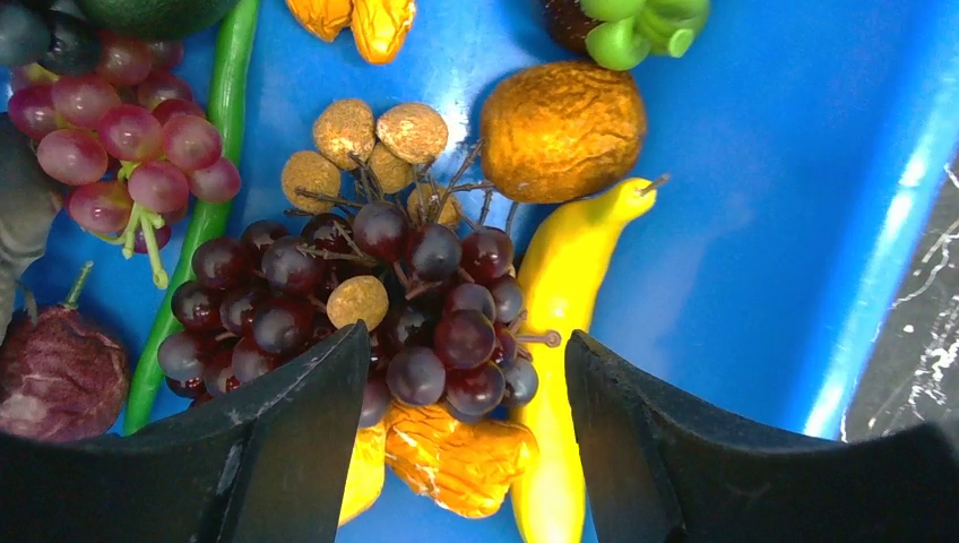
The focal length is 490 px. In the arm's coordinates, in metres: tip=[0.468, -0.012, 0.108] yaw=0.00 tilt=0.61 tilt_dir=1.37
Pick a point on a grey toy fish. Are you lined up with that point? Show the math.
Grey toy fish: pixel (31, 203)
Spot straight below the gripper: (460, 326)
Error right in the image ≈ -0.141 m
Error up in the image ≈ 0.038 m
Image right, in the arm's axes = (cos(yaw), sin(yaw)) = (cos(0.00), sin(0.00)) = (1.000, 0.000)
Image up, in the arm's axes = (-sin(yaw), cos(yaw)) = (0.000, 1.000)
Move = error right × image right + error up × image up = -0.141 × (1.000, 0.000) + 0.038 × (0.000, 1.000) = (-0.141, 0.038) m
New position = tip + move = (0.468, -0.012) + (-0.141, 0.038) = (0.327, 0.026) m
Length of the move = √((-0.141)² + 0.038²) = 0.146 m
Lined up (within 0.02 m)? 0.146 ≥ 0.02, so no
